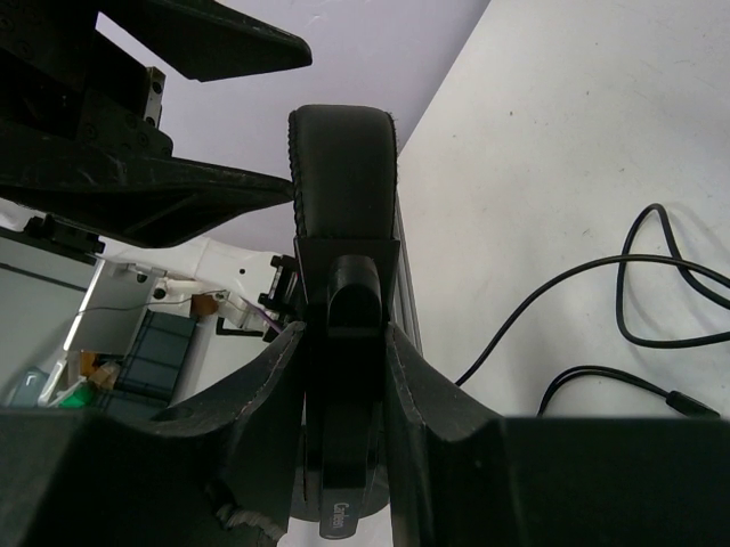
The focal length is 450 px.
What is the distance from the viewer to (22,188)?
158 millimetres

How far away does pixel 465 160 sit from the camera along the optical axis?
0.511m

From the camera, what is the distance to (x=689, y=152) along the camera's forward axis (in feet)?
0.824

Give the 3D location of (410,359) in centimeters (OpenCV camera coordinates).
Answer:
(1.1, 1.9, 10.8)

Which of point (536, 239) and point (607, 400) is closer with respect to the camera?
point (607, 400)

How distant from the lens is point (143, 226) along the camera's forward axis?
20.0cm

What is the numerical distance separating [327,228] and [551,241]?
0.837ft

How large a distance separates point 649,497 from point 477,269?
39.5 centimetres

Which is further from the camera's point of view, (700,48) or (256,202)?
(700,48)

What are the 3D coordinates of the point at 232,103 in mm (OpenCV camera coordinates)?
(-214, -285, 713)

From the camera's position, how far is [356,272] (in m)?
0.120

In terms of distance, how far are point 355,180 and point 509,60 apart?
17.82 inches

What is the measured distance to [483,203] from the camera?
1.457 ft

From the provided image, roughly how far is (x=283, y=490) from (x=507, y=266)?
319mm

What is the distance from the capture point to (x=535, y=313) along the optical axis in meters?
0.324

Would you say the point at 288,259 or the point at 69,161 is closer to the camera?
the point at 69,161

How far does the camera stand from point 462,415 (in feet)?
0.245
